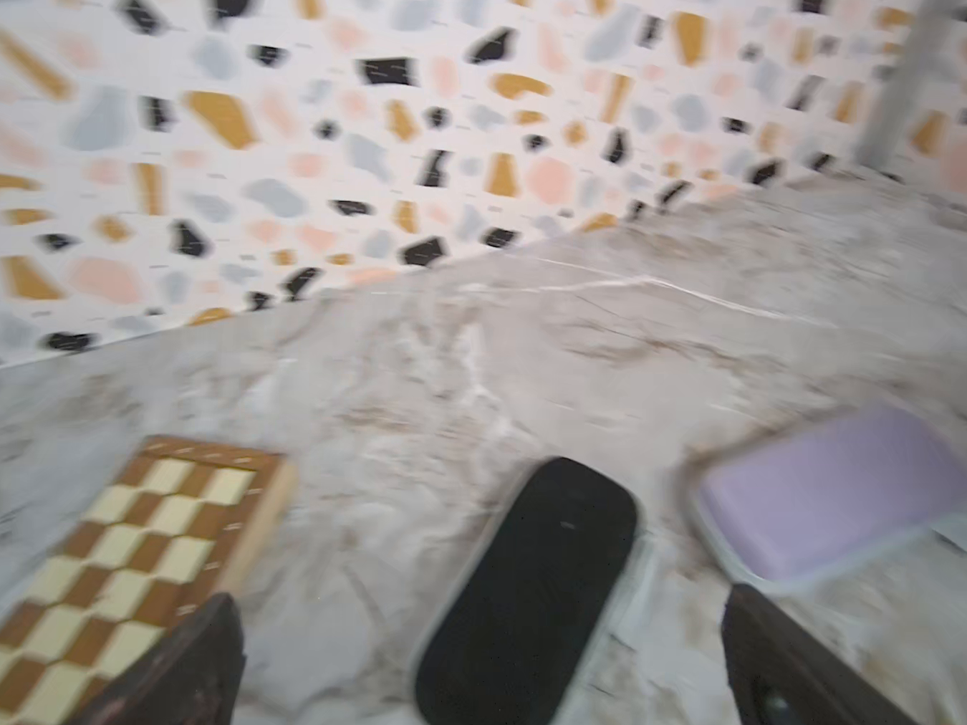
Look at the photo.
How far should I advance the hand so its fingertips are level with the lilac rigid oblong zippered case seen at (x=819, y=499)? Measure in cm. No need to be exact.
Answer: 20
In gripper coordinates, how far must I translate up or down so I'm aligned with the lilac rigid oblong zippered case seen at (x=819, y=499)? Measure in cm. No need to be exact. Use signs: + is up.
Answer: -16
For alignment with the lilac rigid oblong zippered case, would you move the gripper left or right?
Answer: right
